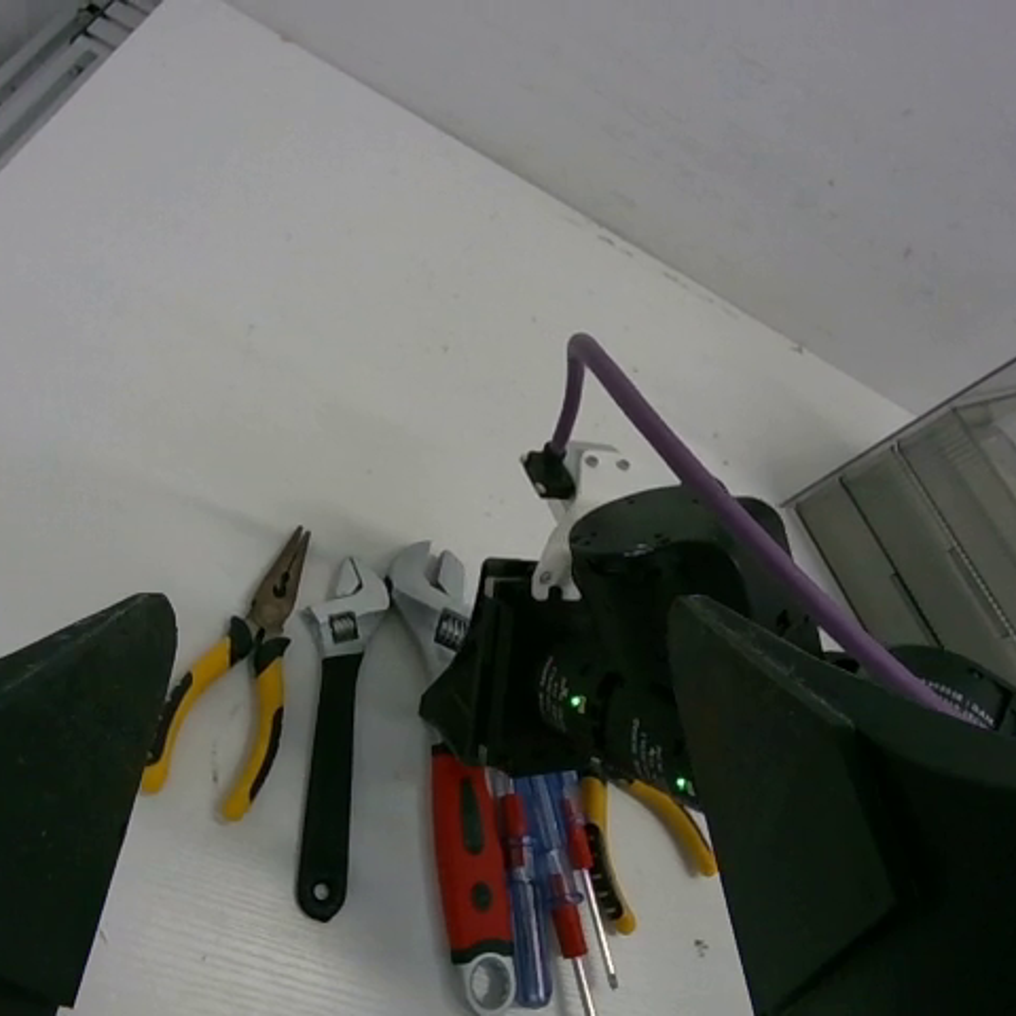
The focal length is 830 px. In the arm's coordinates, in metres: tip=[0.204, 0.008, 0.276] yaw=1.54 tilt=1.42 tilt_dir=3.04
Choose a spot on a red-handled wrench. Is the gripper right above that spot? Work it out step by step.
Red-handled wrench: pixel (426, 581)
Where the gripper would land: (182, 838)
Offset right in the image ≈ 0.115 m
Offset up in the image ≈ 0.149 m
Image right, in the arm's axes = (cos(yaw), sin(yaw)) = (cos(1.54), sin(1.54)) = (0.031, 1.000)
Image up, in the arm's axes = (-sin(yaw), cos(yaw)) = (-1.000, 0.031)
Move = offset right × image right + offset up × image up = 0.115 × (0.031, 1.000) + 0.149 × (-1.000, 0.031) = (-0.145, 0.120) m
Target = tip + move = (0.204, 0.008) + (-0.145, 0.120) = (0.059, 0.128) m
Length of the move = √((-0.145)² + 0.120²) = 0.188 m
Lined up (within 0.02 m)? 0.188 ≥ 0.02, so no
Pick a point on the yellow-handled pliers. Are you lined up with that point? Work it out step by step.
Yellow-handled pliers: pixel (257, 633)
Where the gripper would land: (182, 838)
Offset right in the image ≈ 0.022 m
Offset up in the image ≈ 0.102 m
Image right, in the arm's axes = (cos(yaw), sin(yaw)) = (cos(1.54), sin(1.54)) = (0.031, 1.000)
Image up, in the arm's axes = (-sin(yaw), cos(yaw)) = (-1.000, 0.031)
Move = offset right × image right + offset up × image up = 0.022 × (0.031, 1.000) + 0.102 × (-1.000, 0.031) = (-0.101, 0.025) m
Target = tip + move = (0.204, 0.008) + (-0.101, 0.025) = (0.103, 0.033) m
Length of the move = √((-0.101)² + 0.025²) = 0.104 m
Lined up (within 0.02 m)? 0.104 ≥ 0.02, so no
